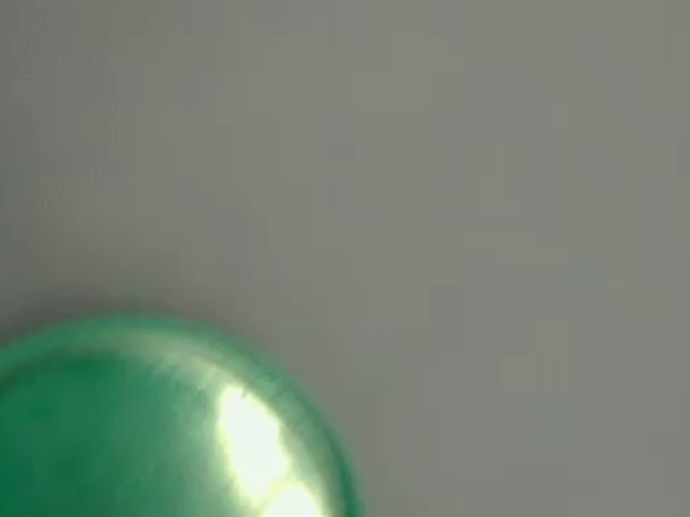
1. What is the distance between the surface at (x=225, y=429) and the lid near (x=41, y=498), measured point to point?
around 3.5 centimetres
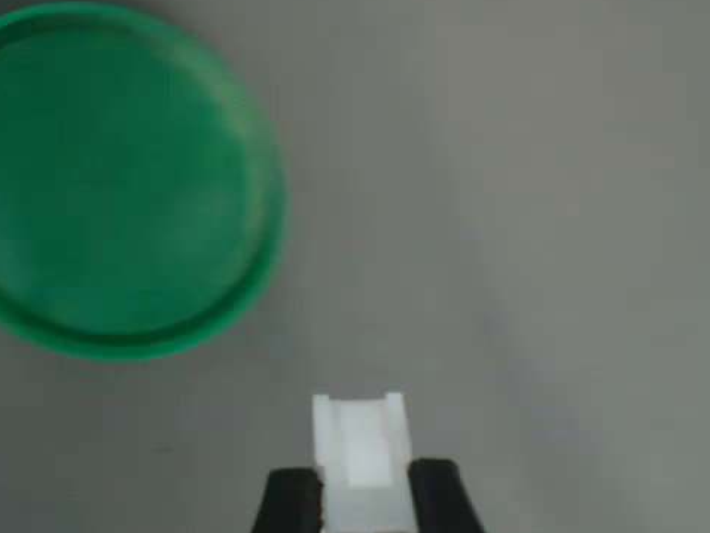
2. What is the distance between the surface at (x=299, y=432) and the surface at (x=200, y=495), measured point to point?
around 3.4 centimetres
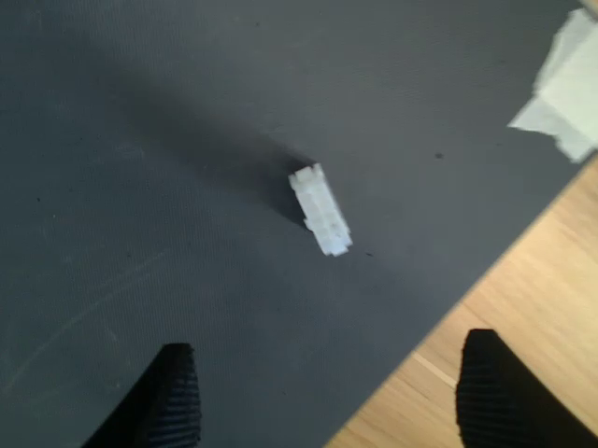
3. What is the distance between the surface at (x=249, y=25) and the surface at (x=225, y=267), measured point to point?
around 8.5 centimetres
